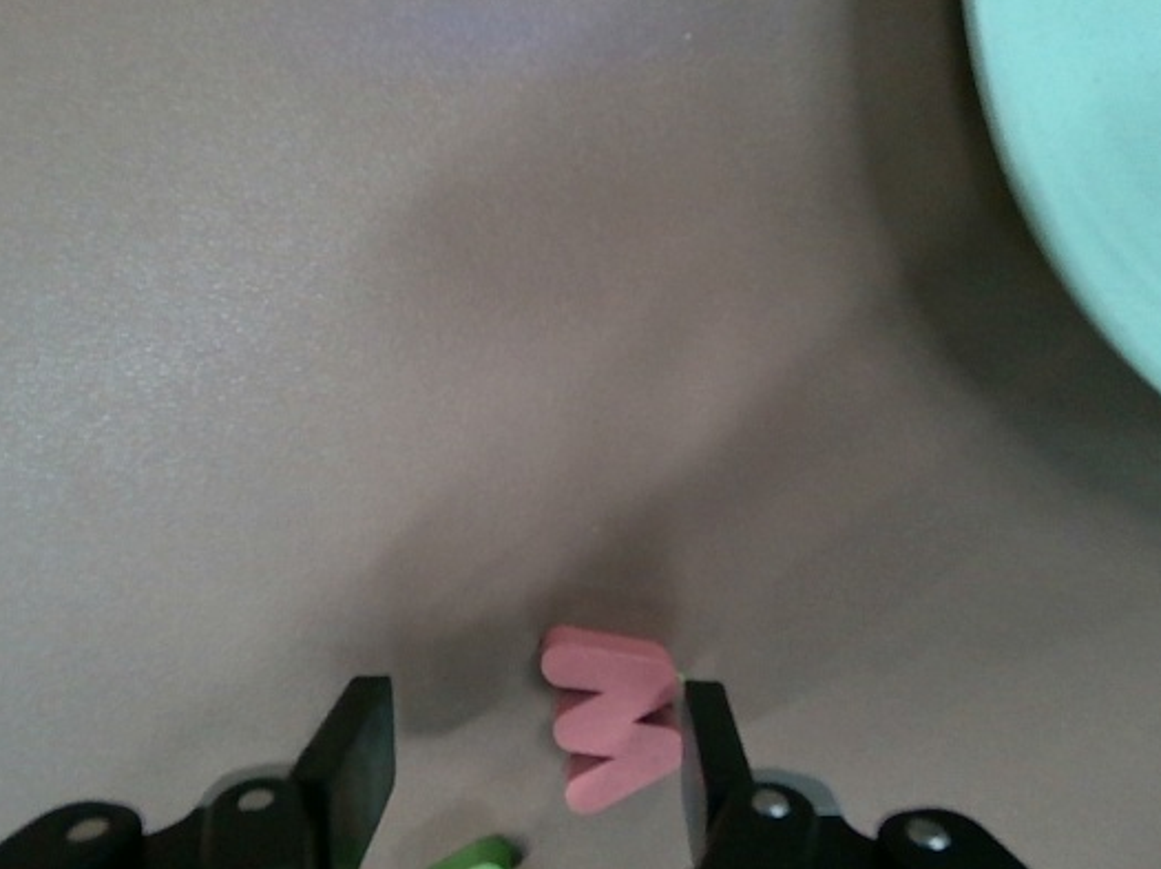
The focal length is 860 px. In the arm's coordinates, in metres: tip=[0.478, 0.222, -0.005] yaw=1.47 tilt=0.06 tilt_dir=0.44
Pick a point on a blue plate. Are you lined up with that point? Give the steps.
Blue plate: at (1131, 7)
Where the gripper would land: (542, 718)
Gap right in the picture ≈ 0.102 m
Gap up in the picture ≈ 0.129 m
Picture right, in the arm's axes = (cos(yaw), sin(yaw)) = (cos(1.47), sin(1.47)) = (0.101, 0.995)
Picture up, in the arm's axes = (-sin(yaw), cos(yaw)) = (-0.995, 0.101)
Move = gap right × picture right + gap up × picture up = 0.102 × (0.101, 0.995) + 0.129 × (-0.995, 0.101) = (-0.118, 0.115) m
Goal = tip + move = (0.478, 0.222) + (-0.118, 0.115) = (0.360, 0.337) m
Distance to move = √((-0.118)² + 0.115²) = 0.165 m
Lined up (within 0.02 m)? 0.165 ≥ 0.02, so no
